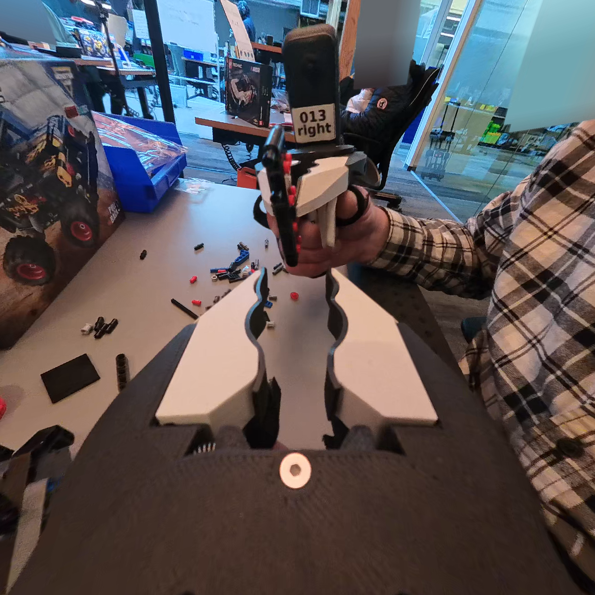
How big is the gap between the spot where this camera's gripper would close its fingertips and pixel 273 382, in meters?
0.116

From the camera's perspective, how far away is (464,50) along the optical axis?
2.886m

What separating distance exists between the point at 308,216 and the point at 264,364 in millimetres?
176

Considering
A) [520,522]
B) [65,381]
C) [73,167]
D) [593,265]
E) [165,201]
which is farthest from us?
[165,201]

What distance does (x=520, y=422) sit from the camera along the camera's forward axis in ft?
0.643

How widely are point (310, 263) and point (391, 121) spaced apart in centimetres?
182.1

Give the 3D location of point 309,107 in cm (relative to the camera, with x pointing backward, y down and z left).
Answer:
(-22.5, -17.1, -1.1)

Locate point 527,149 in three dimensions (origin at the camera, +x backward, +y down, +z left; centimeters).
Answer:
(-336.4, -199.0, -310.1)

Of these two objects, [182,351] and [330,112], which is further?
[330,112]

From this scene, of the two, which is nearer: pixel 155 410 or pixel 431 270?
pixel 155 410

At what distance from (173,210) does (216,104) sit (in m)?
4.400

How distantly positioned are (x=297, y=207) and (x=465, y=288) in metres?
0.347

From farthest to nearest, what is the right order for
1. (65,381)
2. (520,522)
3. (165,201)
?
(165,201), (65,381), (520,522)

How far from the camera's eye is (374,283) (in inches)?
13.45

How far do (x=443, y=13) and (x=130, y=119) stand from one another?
501.7 cm

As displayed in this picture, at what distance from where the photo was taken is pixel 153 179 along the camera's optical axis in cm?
40.9

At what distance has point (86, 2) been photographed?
6.220ft

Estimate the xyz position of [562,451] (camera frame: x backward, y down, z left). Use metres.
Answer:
(-0.164, 0.102, -0.175)

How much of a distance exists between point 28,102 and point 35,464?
304 millimetres

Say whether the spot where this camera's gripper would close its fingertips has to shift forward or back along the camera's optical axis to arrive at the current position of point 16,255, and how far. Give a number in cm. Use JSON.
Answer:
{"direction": "forward", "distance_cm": 7.2}

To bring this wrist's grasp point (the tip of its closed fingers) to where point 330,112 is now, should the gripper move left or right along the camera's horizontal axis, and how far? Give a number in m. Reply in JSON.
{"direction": "right", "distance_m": 0.030}

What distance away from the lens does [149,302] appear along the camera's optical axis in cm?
28.6

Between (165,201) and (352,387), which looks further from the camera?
(165,201)

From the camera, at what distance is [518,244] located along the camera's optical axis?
243mm

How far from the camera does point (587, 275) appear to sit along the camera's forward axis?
0.184 meters

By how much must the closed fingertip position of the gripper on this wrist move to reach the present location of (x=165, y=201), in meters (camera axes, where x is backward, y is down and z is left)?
(-0.321, -0.166, 0.251)

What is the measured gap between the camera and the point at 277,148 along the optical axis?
0.331ft
